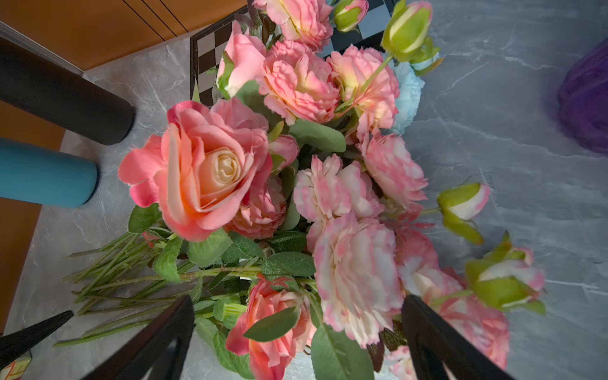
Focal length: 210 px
Rotating the image by a full turn, which half holds the pink rose located at x=195, y=169, left or right?
Left
Suppose we store range-from-camera for the pink bloom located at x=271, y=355 and the pink rose located at x=195, y=169. Which gets the maximum of the two ranges, the pink rose located at x=195, y=169 or the pink bloom?
The pink bloom
After the wrist spins the camera 180 degrees about its viewing axis, where does the chessboard located at x=207, y=42 appear, right or left?
Right
If the chessboard located at x=207, y=42 were slid straight up to the top edge of the photo, would it still be in the left half?
Yes
